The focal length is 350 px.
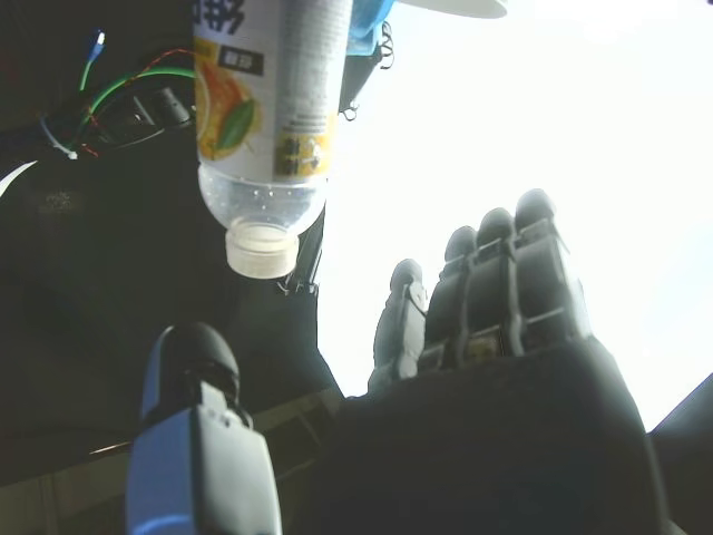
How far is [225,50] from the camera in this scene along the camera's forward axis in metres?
0.120

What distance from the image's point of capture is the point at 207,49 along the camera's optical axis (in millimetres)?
123

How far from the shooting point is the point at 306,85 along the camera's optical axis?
131 millimetres

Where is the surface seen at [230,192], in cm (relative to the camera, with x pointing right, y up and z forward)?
(-6.4, 3.4, 15.0)

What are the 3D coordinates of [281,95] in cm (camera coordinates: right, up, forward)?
(-3.7, 6.5, 12.9)

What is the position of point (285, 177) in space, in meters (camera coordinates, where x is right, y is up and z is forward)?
(-0.039, 0.039, 0.147)

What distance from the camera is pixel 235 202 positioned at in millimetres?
152

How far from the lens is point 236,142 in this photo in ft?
0.448

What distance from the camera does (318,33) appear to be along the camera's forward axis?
0.406 feet

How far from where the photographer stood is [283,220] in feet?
0.534

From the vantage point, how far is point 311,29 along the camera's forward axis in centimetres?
12.1

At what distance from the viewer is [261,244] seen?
173mm
